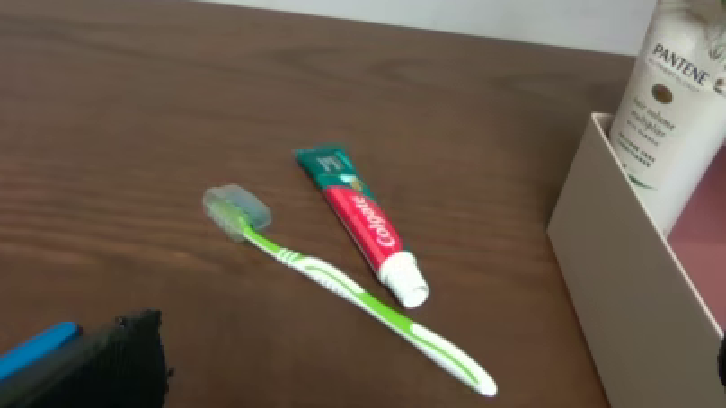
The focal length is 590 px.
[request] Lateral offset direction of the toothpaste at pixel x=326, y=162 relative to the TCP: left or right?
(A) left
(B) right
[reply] A
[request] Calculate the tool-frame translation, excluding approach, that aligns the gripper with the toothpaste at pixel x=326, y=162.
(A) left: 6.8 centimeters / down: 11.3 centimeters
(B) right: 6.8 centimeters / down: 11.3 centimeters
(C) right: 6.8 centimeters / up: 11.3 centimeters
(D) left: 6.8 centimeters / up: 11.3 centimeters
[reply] A
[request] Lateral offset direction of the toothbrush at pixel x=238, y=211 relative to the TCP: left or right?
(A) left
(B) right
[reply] A
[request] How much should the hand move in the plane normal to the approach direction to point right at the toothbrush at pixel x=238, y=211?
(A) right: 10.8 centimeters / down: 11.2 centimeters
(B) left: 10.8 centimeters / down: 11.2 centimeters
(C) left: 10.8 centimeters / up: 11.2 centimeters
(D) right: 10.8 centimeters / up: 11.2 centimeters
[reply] B
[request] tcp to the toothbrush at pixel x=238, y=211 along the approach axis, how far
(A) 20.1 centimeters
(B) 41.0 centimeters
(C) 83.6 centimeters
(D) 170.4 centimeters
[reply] A
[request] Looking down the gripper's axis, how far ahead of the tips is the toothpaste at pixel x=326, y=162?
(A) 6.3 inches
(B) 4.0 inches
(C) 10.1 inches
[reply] C
